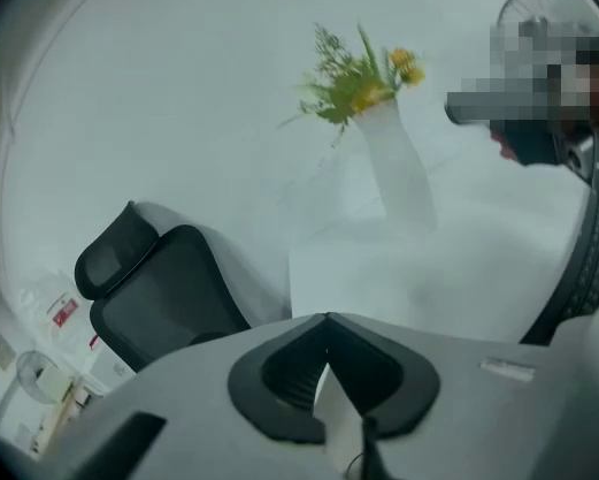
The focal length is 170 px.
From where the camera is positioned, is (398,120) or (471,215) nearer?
(398,120)

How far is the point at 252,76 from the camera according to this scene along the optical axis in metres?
0.325

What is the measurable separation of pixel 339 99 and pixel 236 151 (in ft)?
0.987

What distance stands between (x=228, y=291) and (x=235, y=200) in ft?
0.827

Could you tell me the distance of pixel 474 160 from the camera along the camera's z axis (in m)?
0.371

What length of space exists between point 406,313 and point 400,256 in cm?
11.1

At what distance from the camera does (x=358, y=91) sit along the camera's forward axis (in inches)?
6.97

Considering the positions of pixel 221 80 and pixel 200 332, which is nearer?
pixel 221 80

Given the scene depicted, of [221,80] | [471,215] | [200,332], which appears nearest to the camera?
[471,215]

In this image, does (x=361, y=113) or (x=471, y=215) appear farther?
(x=471, y=215)

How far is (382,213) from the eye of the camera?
0.407 meters

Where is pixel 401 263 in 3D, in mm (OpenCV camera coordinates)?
(171, 40, 261)

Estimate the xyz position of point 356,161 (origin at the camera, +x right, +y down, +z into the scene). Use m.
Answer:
(0.155, -0.215, 0.430)

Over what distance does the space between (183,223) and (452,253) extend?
0.636 metres

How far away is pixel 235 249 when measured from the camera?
51.1 cm

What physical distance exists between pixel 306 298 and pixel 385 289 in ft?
0.476

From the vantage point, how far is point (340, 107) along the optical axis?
20.2cm

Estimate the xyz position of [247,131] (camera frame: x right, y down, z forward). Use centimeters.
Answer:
(-13.4, -26.7, 38.5)

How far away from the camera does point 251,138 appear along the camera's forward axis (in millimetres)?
392

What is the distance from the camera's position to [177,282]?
1.472 feet

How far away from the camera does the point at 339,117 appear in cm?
21.7

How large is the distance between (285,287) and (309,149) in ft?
1.419

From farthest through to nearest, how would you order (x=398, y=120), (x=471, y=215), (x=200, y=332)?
(x=200, y=332) → (x=471, y=215) → (x=398, y=120)
